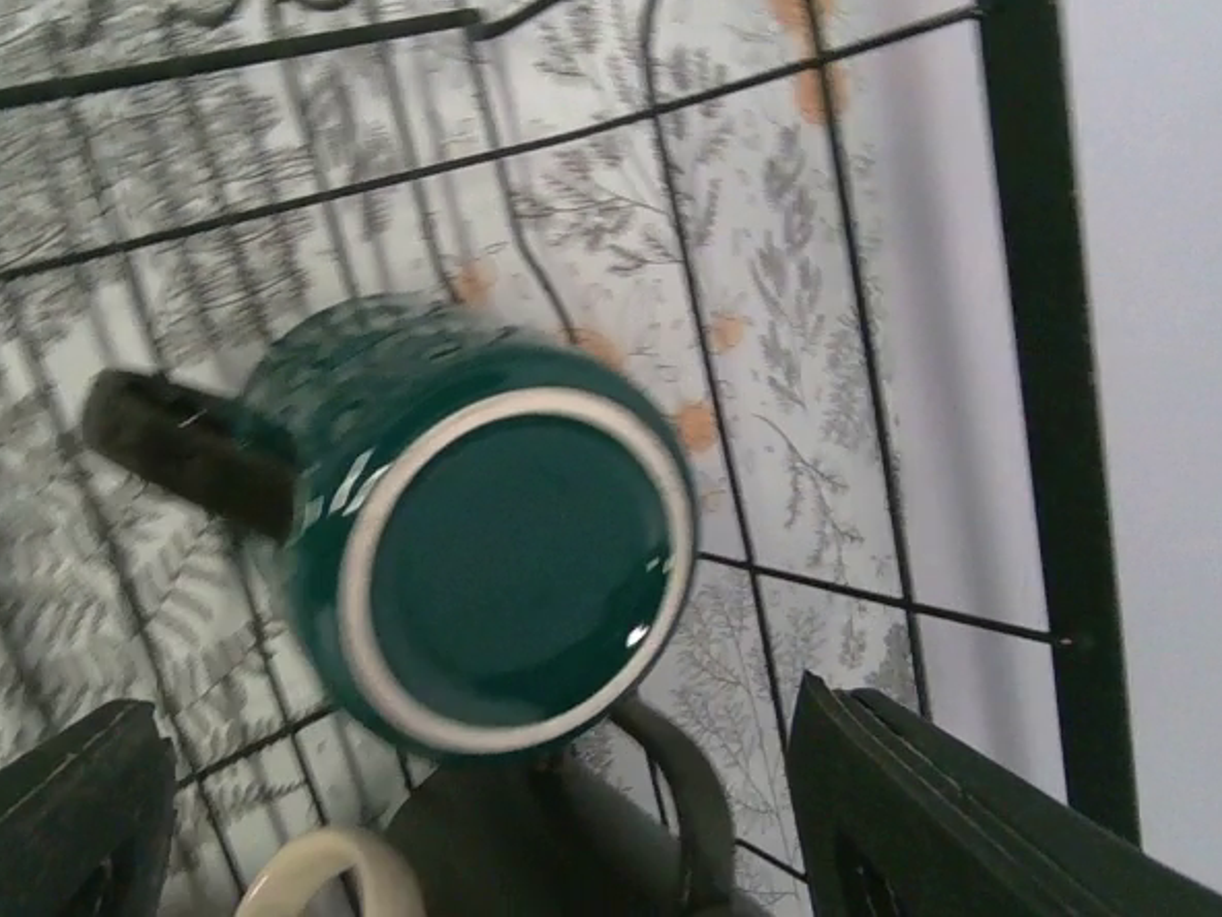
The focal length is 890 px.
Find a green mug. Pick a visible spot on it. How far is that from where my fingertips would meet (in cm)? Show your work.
Where the fingertips would meet: pixel (500, 744), depth ≈ 9.5 cm
Green mug: pixel (444, 467), depth ≈ 15.2 cm
Ahead = object depth − fingertip depth = 15.2 − 9.5 = 5.7 cm
Right of the fingertips ≈ -0.8 cm
Down from the fingertips ≈ -2.7 cm
Total distance = √(ahead² + right² + down²) = √(5.7² + (-0.8)² + (-2.7)²) = 6.4 cm
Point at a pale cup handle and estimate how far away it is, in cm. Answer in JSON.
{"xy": [329, 854], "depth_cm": 21.3}
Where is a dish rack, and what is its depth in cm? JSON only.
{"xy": [1010, 13], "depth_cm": 15.5}
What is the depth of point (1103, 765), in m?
0.193
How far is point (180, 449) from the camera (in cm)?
16.3
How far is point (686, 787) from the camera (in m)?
0.192
